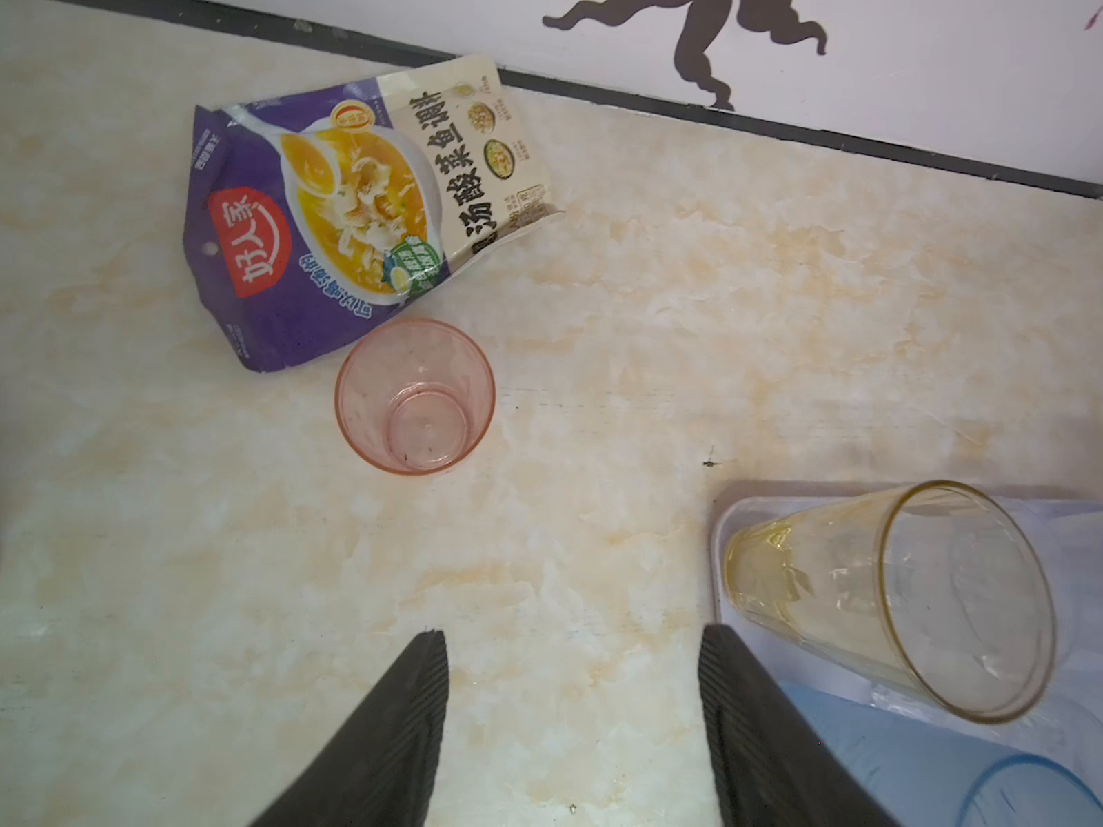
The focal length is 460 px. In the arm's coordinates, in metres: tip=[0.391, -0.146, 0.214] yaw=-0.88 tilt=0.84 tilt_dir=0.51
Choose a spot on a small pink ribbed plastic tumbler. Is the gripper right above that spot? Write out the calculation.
Small pink ribbed plastic tumbler: pixel (413, 397)
Spot straight below the gripper: (500, 605)
Gap right in the picture ≈ -0.061 m
Gap up in the picture ≈ 0.115 m
Picture right, in the arm's axes = (cos(yaw), sin(yaw)) = (cos(-0.88), sin(-0.88)) = (0.637, -0.771)
Picture up, in the arm's axes = (-sin(yaw), cos(yaw)) = (0.771, 0.637)
Move = gap right · picture right + gap up · picture up = -0.061 · (0.637, -0.771) + 0.115 · (0.771, 0.637) = (0.050, 0.120) m
Target = tip + move = (0.391, -0.146) + (0.050, 0.120) = (0.441, -0.026) m
Distance to move = √(0.050² + 0.120²) = 0.130 m
Lined up (within 0.02 m)? 0.130 ≥ 0.02, so no
